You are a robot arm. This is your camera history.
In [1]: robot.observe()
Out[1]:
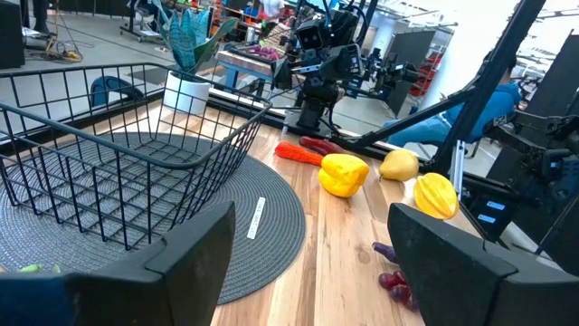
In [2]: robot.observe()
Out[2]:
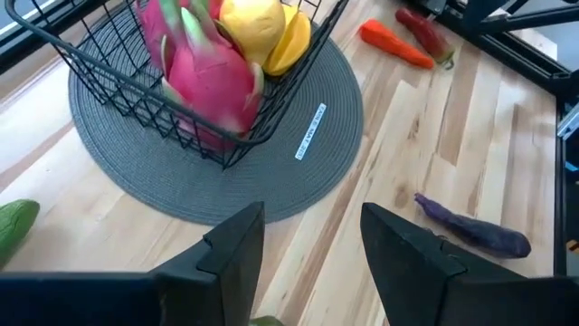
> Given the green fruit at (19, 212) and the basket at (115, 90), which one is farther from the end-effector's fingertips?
basket
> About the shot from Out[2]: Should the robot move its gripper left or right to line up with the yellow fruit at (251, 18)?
left
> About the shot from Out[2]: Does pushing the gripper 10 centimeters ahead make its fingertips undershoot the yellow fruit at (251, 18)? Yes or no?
yes
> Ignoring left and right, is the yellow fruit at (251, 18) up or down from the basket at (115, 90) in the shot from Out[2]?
up
